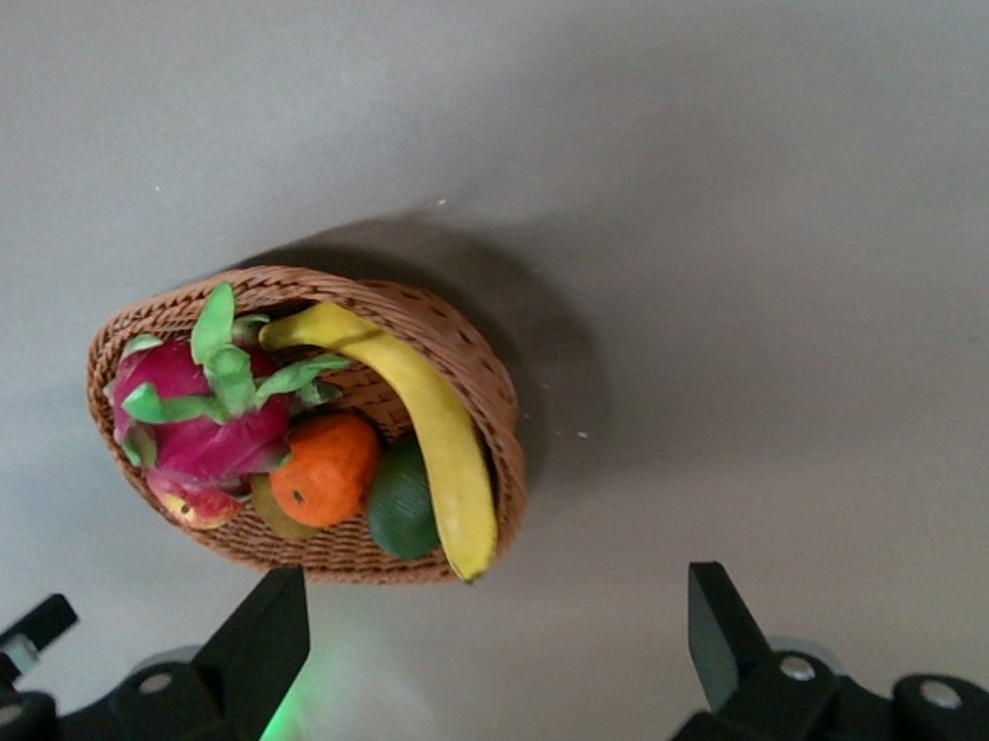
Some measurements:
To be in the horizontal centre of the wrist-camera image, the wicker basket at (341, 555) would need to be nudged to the right.
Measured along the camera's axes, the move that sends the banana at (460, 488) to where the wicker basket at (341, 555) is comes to 10.5 cm left, 7.9 cm down and 12.1 cm forward.
